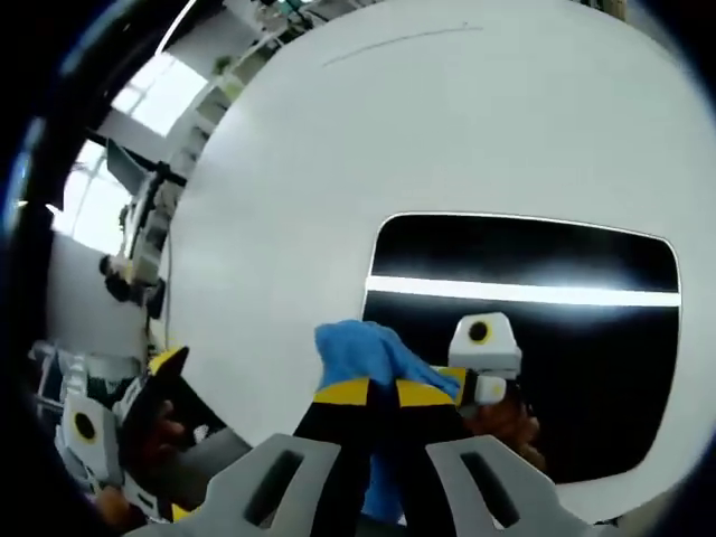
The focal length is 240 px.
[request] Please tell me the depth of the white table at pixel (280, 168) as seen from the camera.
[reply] 25.1 centimeters.
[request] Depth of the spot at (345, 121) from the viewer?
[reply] About 22.3 centimeters from the camera.
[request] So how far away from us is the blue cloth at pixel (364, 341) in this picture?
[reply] Roughly 11.6 centimeters from the viewpoint.
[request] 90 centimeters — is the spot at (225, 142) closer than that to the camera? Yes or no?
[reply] yes
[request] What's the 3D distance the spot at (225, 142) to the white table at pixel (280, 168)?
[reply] approx 33.2 centimeters
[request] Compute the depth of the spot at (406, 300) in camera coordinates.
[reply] Approximately 14.2 centimeters.
